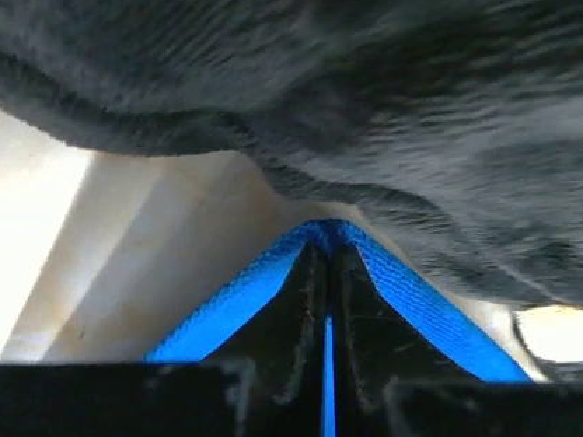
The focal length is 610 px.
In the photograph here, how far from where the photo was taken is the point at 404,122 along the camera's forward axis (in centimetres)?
6.7

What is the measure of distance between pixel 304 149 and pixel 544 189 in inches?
1.35

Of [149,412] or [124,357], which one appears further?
[124,357]

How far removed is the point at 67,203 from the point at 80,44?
11.8cm

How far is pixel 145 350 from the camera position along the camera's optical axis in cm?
21.0

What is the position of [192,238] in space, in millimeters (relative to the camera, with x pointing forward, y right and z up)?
(203, -32, -6)

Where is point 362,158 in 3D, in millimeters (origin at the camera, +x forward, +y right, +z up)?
(80, 10, 8)

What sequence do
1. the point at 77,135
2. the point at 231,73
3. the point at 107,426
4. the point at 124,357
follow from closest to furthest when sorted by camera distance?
the point at 107,426, the point at 231,73, the point at 77,135, the point at 124,357

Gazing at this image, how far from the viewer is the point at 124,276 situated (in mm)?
196

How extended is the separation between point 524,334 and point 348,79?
19.4 cm

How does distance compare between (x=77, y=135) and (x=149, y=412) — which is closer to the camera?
(x=149, y=412)

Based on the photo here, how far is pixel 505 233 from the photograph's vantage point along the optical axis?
0.353 feet

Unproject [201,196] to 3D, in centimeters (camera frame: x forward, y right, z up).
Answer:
(19.9, -2.9, 0.7)

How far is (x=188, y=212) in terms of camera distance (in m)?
0.199

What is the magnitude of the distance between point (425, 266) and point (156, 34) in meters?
0.117

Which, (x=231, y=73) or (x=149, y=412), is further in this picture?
(x=231, y=73)

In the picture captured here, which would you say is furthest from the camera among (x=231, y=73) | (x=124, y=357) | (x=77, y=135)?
(x=124, y=357)

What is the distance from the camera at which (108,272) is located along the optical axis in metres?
0.192

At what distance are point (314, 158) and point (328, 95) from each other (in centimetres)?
2.0

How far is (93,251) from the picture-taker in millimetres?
187

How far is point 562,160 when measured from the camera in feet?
0.233

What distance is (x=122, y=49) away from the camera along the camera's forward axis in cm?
6.7

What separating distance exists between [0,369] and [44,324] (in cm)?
16.5
